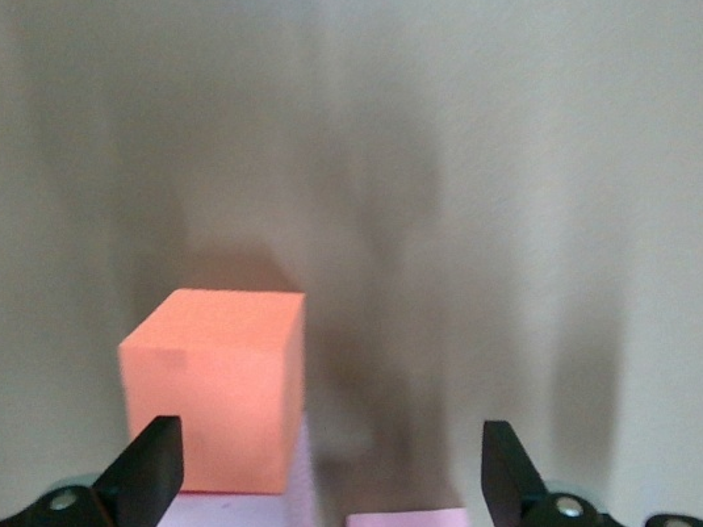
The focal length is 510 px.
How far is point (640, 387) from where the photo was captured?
0.243 m

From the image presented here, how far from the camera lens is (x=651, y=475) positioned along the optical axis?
259 mm

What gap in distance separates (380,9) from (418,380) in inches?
6.48

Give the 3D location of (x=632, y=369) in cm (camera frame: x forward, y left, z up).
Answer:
(24.0, -13.5, -5.1)

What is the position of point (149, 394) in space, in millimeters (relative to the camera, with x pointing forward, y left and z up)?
(185, 73, -47)

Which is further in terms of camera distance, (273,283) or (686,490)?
(686,490)

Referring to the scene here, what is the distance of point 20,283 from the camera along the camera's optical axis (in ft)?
0.778

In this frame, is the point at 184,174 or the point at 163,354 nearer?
the point at 163,354

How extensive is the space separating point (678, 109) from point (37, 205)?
276 millimetres

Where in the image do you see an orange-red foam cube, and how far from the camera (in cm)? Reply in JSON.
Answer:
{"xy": [214, 387], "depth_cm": 18.4}

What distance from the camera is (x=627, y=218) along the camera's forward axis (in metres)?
0.218

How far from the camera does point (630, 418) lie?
9.79 inches

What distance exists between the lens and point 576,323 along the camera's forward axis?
0.234m

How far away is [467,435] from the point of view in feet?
0.836

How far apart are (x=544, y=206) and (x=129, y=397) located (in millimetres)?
182

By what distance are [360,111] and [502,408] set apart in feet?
0.514

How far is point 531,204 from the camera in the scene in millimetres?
218

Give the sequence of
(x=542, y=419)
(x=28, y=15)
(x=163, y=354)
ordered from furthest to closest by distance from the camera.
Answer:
(x=542, y=419)
(x=28, y=15)
(x=163, y=354)
